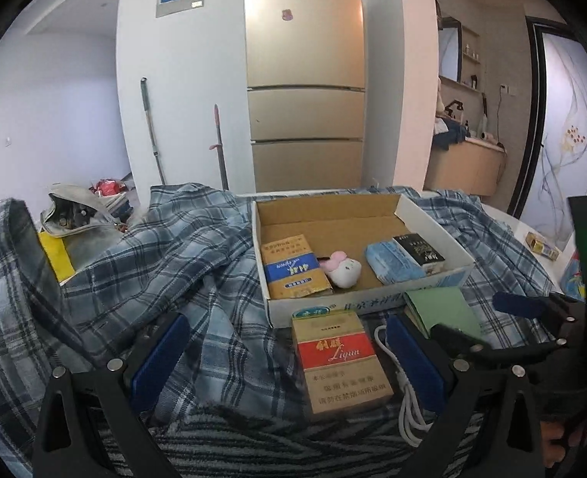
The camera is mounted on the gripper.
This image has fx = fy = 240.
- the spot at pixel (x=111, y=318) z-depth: 169 millimeters
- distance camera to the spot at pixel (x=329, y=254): 291 millimeters
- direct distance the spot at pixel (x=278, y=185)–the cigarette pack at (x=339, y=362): 1023 millimeters
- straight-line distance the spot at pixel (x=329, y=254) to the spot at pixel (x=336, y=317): 115 millimeters
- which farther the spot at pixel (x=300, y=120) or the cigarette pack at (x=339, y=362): the spot at pixel (x=300, y=120)
